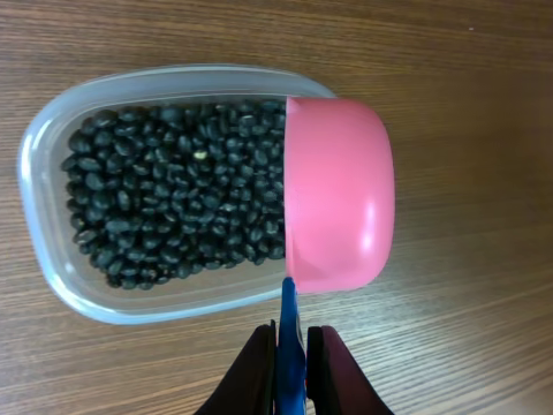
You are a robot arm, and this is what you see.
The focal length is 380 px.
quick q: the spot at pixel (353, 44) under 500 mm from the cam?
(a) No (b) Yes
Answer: b
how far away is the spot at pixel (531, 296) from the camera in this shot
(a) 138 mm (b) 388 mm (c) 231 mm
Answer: b
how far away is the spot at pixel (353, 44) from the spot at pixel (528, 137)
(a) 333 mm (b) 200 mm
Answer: b
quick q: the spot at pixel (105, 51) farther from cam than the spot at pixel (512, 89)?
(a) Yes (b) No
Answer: b
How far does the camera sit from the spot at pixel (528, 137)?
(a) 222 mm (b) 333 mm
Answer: b
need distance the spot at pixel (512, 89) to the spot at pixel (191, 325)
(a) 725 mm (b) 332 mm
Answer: b
